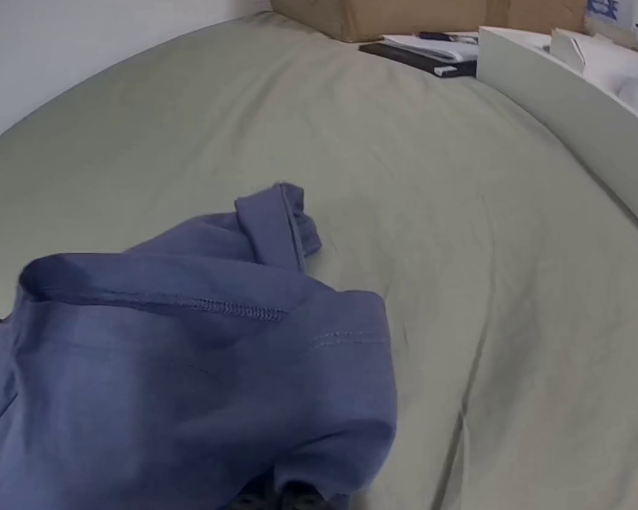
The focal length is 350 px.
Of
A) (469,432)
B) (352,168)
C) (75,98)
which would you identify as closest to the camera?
(469,432)

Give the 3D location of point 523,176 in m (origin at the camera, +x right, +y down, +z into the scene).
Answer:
(0.139, -0.060, 0.212)

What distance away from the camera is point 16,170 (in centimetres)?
39.5

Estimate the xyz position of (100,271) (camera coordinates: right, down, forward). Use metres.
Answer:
(-0.100, 0.003, 0.139)

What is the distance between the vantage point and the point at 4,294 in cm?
19.7

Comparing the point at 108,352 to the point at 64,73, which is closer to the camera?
the point at 108,352

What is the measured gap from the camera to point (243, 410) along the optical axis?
11.1cm

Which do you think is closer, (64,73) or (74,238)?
(74,238)

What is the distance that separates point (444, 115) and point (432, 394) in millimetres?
236

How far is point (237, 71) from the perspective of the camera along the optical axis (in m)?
0.416

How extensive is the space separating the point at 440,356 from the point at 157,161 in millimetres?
265

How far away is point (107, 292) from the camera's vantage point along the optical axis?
140 mm

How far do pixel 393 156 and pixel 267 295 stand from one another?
0.476 ft

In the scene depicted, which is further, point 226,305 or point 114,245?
point 114,245

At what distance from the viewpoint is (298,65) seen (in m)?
0.395

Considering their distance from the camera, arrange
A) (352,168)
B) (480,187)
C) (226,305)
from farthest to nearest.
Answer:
(352,168), (480,187), (226,305)

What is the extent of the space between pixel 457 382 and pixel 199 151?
25.1 centimetres

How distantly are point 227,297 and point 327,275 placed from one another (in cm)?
5.2

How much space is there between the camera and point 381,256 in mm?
174

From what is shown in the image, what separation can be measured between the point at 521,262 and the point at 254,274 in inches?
5.29

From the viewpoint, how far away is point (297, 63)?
40.3 cm

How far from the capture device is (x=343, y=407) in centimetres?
10.7

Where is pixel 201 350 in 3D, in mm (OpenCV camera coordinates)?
(-49, 39, 133)
